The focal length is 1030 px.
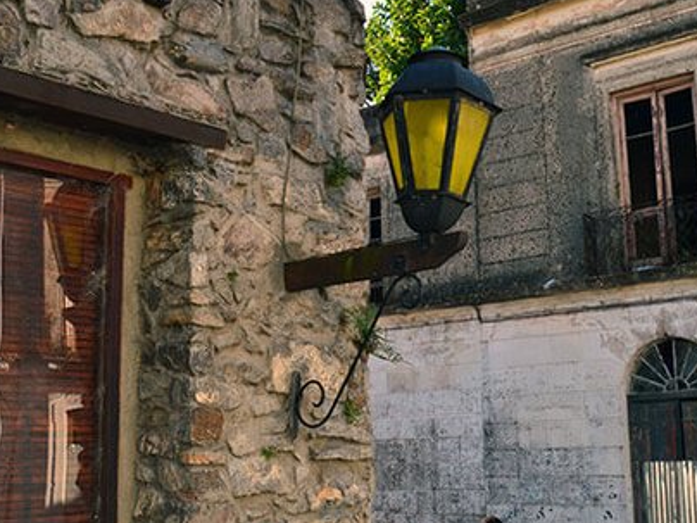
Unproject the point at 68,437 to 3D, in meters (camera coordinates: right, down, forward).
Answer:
(-0.94, 0.59, 3.47)

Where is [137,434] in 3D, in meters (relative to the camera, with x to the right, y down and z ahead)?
(-0.75, 0.61, 3.64)

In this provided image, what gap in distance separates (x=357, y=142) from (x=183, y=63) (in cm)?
95

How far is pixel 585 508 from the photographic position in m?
11.8

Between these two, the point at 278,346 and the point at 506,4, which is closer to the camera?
the point at 278,346

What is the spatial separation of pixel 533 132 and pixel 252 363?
1015 centimetres

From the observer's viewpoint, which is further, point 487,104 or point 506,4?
point 506,4

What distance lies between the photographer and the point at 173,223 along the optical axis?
3.69m

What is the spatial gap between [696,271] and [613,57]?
9.89 feet

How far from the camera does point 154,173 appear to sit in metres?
3.77

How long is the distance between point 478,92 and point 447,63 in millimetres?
152

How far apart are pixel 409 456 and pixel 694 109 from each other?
572 cm

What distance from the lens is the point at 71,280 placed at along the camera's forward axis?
3.55 m

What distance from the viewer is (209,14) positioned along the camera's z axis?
391 cm

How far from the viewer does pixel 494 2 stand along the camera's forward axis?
14.0 meters

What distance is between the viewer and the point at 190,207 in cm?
365

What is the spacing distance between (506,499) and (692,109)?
17.0 ft

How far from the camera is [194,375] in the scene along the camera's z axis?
3.53 meters

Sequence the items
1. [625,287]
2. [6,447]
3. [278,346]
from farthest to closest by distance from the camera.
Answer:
[625,287]
[278,346]
[6,447]

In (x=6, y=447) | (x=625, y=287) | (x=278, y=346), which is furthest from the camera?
(x=625, y=287)

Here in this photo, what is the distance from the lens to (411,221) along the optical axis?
141 inches

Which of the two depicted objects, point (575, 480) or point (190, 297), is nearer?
point (190, 297)

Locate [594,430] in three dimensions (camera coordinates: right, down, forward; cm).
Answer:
(286, 196, 1193)
